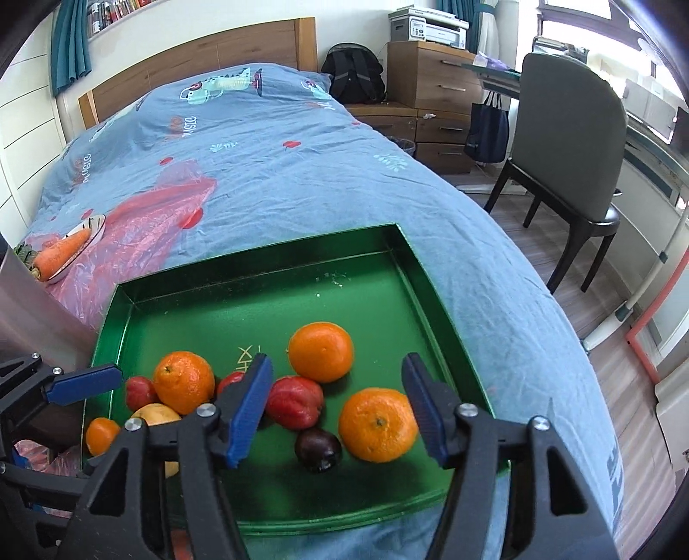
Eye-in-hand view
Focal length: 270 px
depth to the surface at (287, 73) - 93.2cm.
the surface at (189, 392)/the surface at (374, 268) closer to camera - The surface at (189, 392).
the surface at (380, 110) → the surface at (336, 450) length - 146.0cm.
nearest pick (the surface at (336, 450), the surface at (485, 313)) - The surface at (336, 450).
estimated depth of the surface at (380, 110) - 114.6cm.
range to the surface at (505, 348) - 16.9cm.
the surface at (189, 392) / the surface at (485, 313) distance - 22.6cm.
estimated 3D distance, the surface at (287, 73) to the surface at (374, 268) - 124.3cm.
